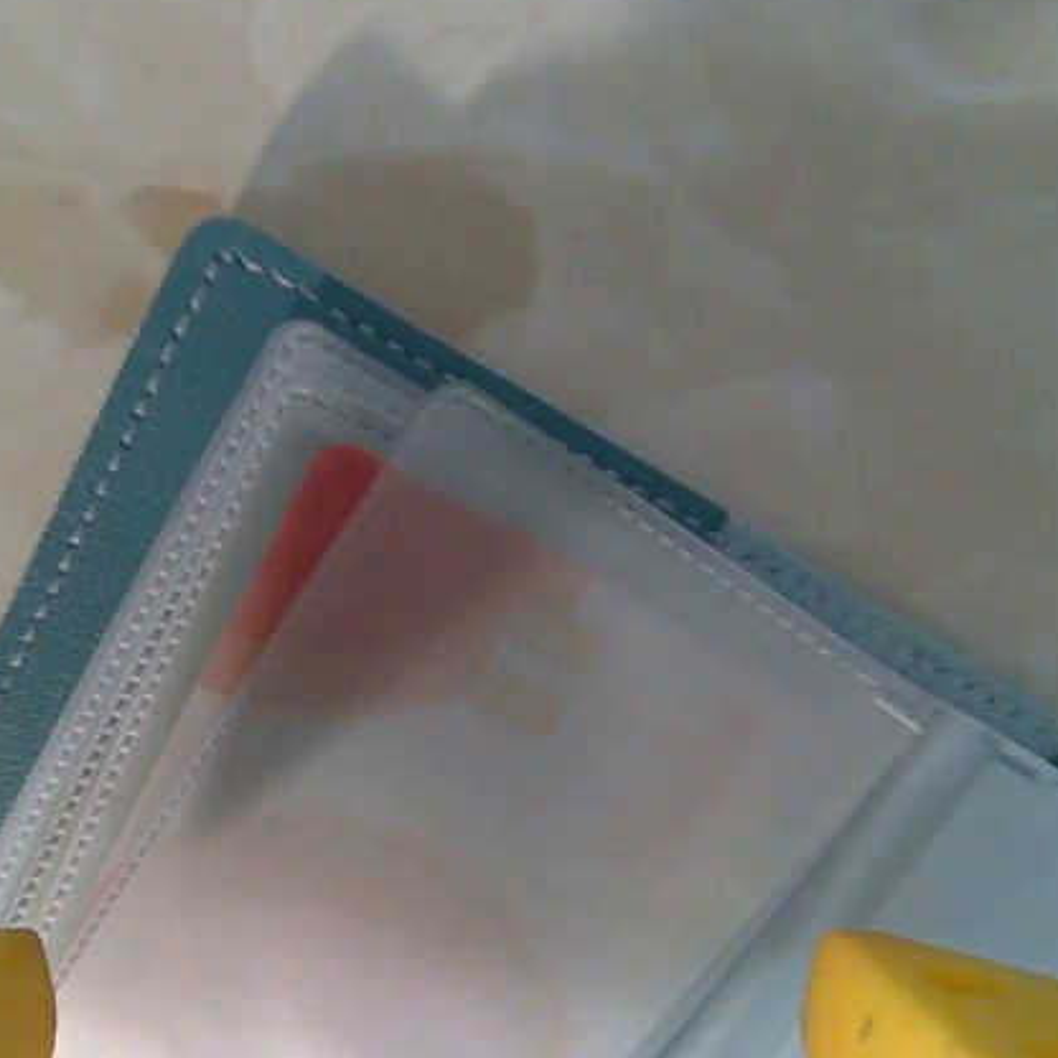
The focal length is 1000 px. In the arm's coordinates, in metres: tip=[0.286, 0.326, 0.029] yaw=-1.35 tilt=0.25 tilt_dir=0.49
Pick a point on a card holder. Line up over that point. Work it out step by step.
Card holder: at (44, 670)
Spot straight below the gripper: (435, 951)
Offset right in the image ≈ -0.041 m
Offset up in the image ≈ 0.026 m
Image right, in the arm's axes = (cos(yaw), sin(yaw)) = (cos(-1.35), sin(-1.35)) = (0.219, -0.976)
Image up, in the arm's axes = (-sin(yaw), cos(yaw)) = (0.976, 0.219)
Move = offset right · image right + offset up · image up = -0.041 · (0.219, -0.976) + 0.026 · (0.976, 0.219) = (0.016, 0.046) m
New position = tip + move = (0.286, 0.326) + (0.016, 0.046) = (0.302, 0.372) m
Distance to move = √(0.016² + 0.046²) = 0.049 m
Lined up before the move (within 0.02 m)? 0.049 ≥ 0.02, so no
